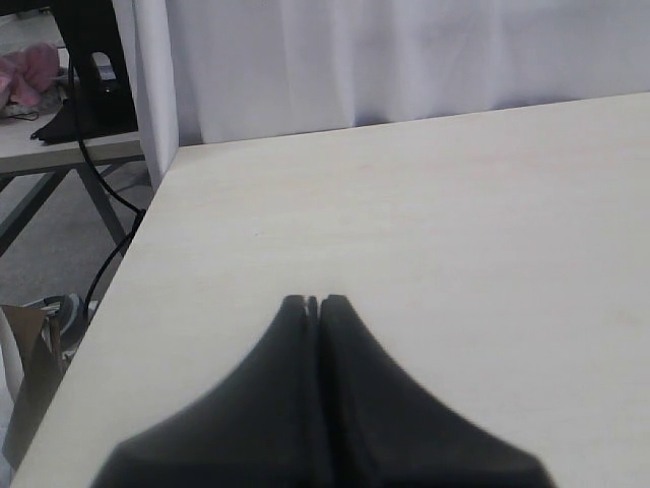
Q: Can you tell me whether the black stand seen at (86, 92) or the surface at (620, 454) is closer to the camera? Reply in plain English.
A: That's the surface at (620, 454).
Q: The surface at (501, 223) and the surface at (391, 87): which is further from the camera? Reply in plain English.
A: The surface at (391, 87) is the more distant one.
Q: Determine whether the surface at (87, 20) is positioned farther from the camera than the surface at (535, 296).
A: Yes.
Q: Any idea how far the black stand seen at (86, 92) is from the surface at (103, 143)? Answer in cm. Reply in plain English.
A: Roughly 11 centimeters in a straight line.
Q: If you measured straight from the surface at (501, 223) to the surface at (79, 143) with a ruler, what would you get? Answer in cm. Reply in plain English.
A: About 66 centimeters.
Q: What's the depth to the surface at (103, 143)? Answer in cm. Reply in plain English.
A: The surface at (103, 143) sits about 79 centimeters away.
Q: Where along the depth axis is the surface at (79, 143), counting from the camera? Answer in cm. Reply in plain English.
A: About 80 centimeters from the camera.
